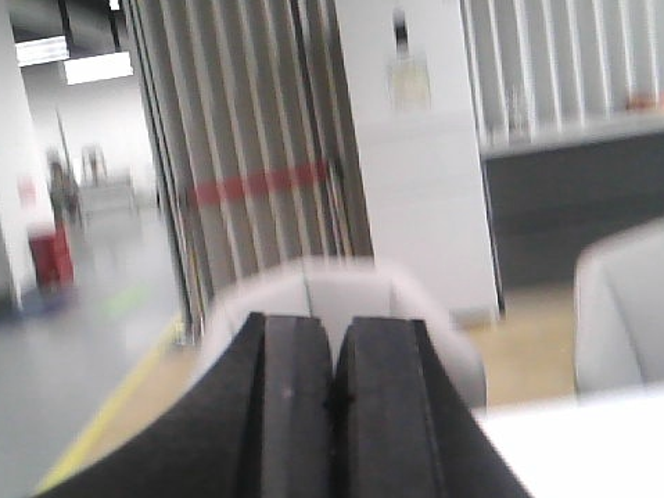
Work out how far pixel x=632, y=411 is from the camera's viewpoint. [centimetres]

87.3

In this picture, how far from the camera is pixel x=348, y=419? [centimetres]

8.9

I need to know if pixel x=580, y=312 is closer than 49 cm to the camera.

No.

Please tell me whether pixel x=413, y=341 or pixel x=189, y=422 is farther from the camera.

pixel x=413, y=341

camera to pixel x=355, y=488 distance pls
[centimetres]

7.7

Find the distance between pixel x=179, y=469 and the camera. [centimetres]

7.6

distance pixel x=413, y=341 and pixel x=632, y=411
[centimetres]

87.0

